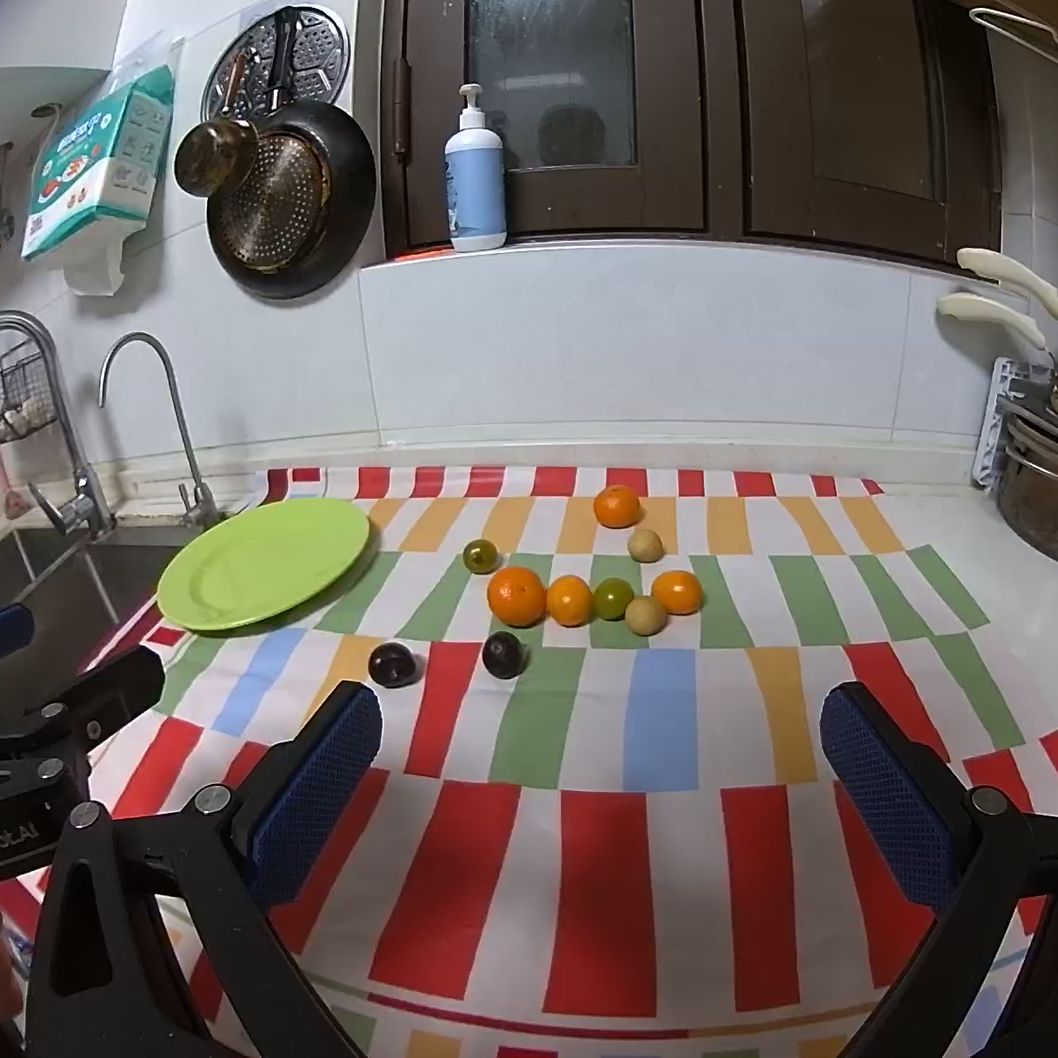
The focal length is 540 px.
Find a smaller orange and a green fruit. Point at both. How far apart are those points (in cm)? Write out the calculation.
Smaller orange: at (513, 593), depth ≈ 35.3 cm
Green fruit: at (615, 593), depth ≈ 36.4 cm
Difference across the image ≈ 6.8 cm
Depth difference = 36.4 - 35.3 = 1.1 cm
Straight-line distance = √(difference across the image² + depth difference²) = √(6.8² + 1.1²) = 6.9 cm
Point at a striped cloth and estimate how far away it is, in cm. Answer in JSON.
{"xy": [619, 848], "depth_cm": 21.7}
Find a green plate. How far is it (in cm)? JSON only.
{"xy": [271, 557], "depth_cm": 44.1}
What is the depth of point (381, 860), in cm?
20.5
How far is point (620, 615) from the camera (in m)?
0.364
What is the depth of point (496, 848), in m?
0.216
